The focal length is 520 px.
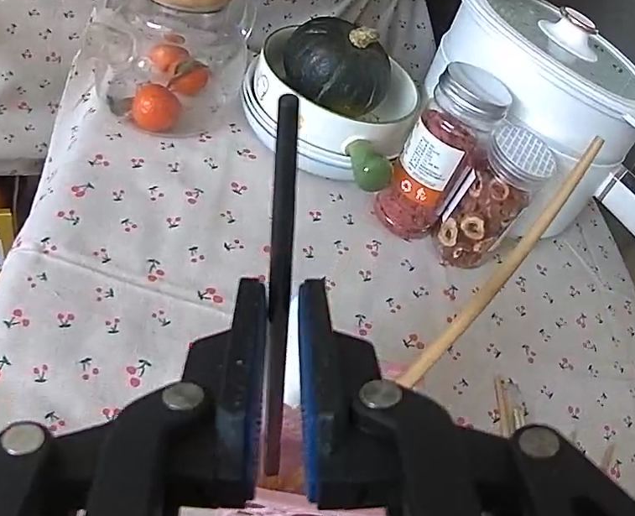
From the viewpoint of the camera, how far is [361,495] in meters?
0.074

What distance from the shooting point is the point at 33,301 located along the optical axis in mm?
288

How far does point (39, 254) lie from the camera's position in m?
0.309

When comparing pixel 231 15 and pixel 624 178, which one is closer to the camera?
pixel 231 15

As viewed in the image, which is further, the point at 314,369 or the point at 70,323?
the point at 70,323

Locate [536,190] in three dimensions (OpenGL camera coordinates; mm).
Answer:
(172, 47, -378)

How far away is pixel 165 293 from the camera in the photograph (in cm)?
33.0

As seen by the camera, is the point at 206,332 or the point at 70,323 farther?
the point at 206,332

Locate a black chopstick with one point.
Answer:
(283, 192)

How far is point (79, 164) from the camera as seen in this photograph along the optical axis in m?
0.366

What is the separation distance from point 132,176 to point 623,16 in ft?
2.140

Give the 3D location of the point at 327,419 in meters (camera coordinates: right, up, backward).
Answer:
(0.002, -0.025, -0.078)

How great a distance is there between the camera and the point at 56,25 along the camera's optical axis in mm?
461

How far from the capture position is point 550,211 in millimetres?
190

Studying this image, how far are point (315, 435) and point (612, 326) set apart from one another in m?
0.485

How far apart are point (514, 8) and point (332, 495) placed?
19.21 inches

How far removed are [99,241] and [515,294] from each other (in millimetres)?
349

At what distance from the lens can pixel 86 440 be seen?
0.075 meters
